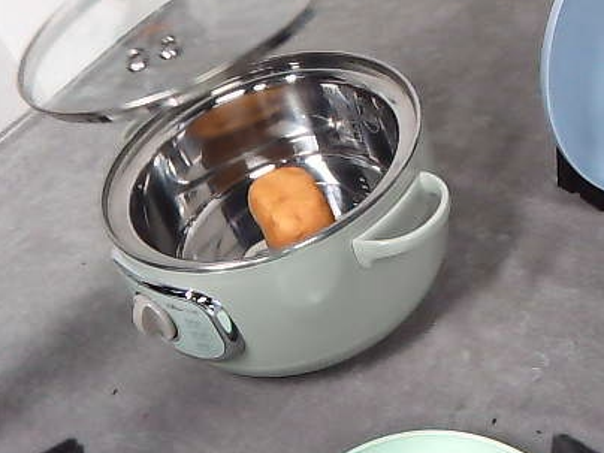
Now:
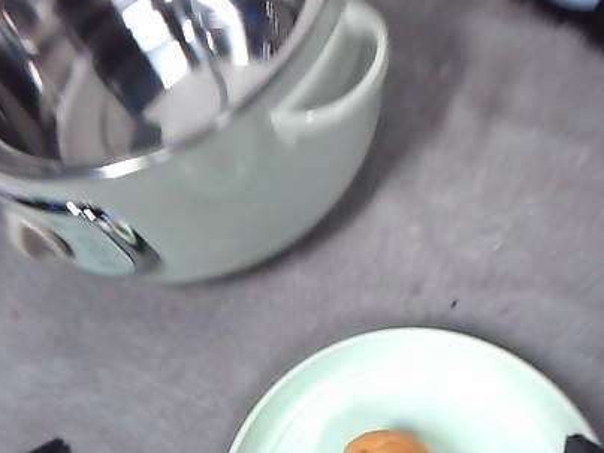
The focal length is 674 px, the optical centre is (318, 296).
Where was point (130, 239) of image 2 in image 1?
[227, 327]
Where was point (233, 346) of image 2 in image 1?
[294, 436]
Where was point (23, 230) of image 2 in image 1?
[144, 310]
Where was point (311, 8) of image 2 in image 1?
[394, 169]
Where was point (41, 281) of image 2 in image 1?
[142, 368]
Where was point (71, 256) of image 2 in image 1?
[176, 337]
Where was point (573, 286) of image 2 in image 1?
[602, 417]
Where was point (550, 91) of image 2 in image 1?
[592, 260]
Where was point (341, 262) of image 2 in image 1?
[397, 377]
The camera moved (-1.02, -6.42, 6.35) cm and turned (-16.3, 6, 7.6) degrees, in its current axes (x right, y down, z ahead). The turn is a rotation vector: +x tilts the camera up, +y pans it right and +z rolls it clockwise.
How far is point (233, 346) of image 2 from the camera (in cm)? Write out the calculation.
Same point in image 1: (294, 436)
Lens distortion: small
With the camera's turn undone = (294, 436) rotated by (16.3, -6, -7.6) degrees = (230, 250)
Disparity in y = 250 - 346 = -96 px
Pixels from centre = 250 - 296 = -46 px
Depth = (focal length × move down - pixels from centre × move ahead) / disparity = (674 × (-6.42) - (-46) × 6.35) / (-96) = (-4327.08 - (-292.1)) / (-96) = -4034.98 / (-96) = 42.0 cm
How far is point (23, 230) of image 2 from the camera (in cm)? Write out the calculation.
Same point in image 1: (144, 310)
Lens distortion: small
With the camera's turn undone = (144, 310) rotated by (16.3, -6, -7.6) degrees = (50, 141)
Disparity in y = 141 - 230 = -89 px
Pixels from centre = 141 - 296 = -155 px
Depth = (focal length × move down - pixels from centre × move ahead) / disparity = (674 × (-6.42) - (-155) × 6.35) / (-89) = (-4327.08 - (-984.25)) / (-89) = -3342.83 / (-89) = 37.6 cm
